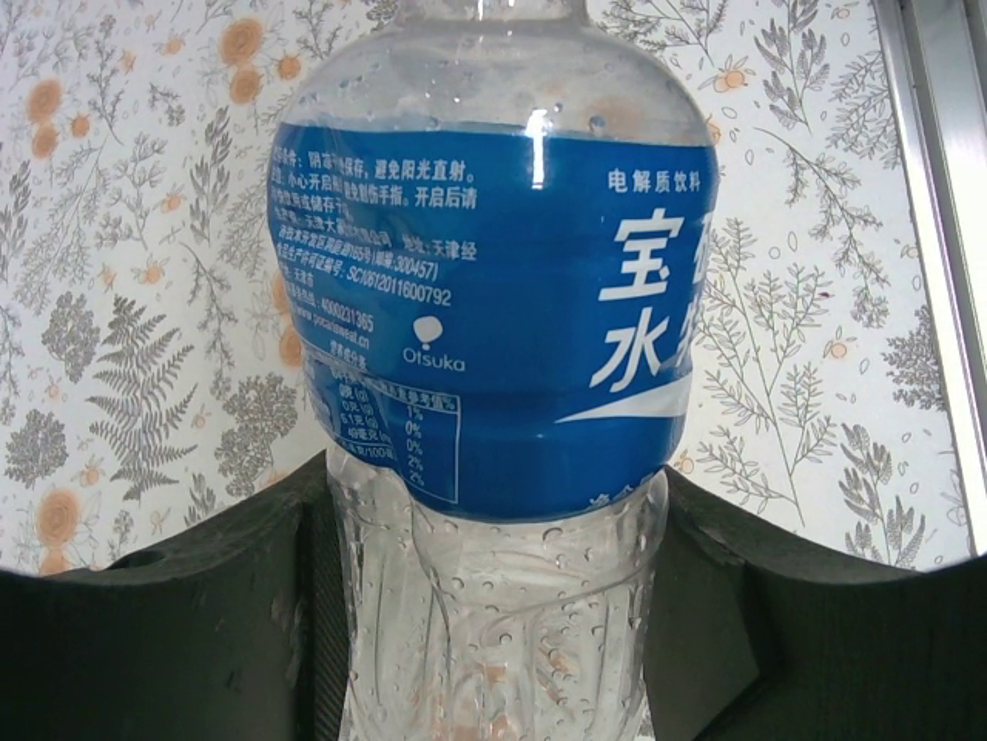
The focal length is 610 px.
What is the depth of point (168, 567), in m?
0.070
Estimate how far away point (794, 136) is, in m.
0.340
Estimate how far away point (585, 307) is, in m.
0.064
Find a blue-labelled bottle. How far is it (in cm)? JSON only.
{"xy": [491, 176], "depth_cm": 5.9}
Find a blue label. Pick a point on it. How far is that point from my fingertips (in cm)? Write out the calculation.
Where the fingertips would meet: at (492, 448), depth ≈ 14.9 cm
Blue label: at (495, 289), depth ≈ 6.2 cm
Forward = object depth - fingertip depth = 6.2 - 14.9 = -8.7 cm
Right of the fingertips ≈ 0.0 cm
Down from the fingertips ≈ -2.7 cm
Distance = sqrt(forward^2 + right^2 + down^2) = sqrt((-8.7)^2 + 0.0^2 + (-2.7)^2) = 9.1 cm
